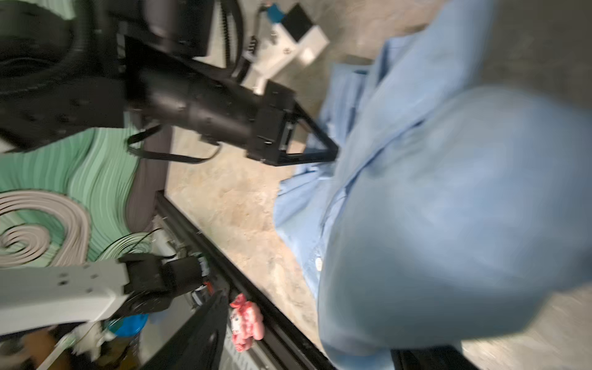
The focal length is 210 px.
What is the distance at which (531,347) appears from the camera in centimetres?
15.4

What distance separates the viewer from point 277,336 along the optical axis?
0.31m

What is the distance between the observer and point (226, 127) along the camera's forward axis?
18.5cm

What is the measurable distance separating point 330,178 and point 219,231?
283mm

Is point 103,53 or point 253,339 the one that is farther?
point 253,339

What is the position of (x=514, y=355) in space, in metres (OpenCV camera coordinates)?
(0.163, 0.126, 0.160)

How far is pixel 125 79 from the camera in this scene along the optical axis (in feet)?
0.52

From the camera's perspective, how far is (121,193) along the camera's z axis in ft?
1.82

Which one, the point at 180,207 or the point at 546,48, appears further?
the point at 180,207

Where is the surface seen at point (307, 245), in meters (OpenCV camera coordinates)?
(0.005, 0.072, 0.253)

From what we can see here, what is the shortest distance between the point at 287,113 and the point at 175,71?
0.10m

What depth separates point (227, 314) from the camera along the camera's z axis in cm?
9.4

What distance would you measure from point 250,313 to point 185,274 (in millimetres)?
166

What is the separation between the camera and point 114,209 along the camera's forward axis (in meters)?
0.55

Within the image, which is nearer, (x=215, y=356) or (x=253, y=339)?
(x=215, y=356)

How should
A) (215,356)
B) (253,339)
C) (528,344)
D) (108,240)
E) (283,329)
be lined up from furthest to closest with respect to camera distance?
(108,240)
(253,339)
(283,329)
(528,344)
(215,356)

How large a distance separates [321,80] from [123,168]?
0.57 m

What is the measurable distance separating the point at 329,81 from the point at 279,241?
21.9cm

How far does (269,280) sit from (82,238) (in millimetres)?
547

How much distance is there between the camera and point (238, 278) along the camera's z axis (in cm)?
37.0

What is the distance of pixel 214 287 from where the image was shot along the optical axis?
395 mm

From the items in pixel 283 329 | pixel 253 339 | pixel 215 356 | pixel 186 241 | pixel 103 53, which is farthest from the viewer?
pixel 186 241

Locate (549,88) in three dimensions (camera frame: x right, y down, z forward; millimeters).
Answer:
(176, -63, 148)
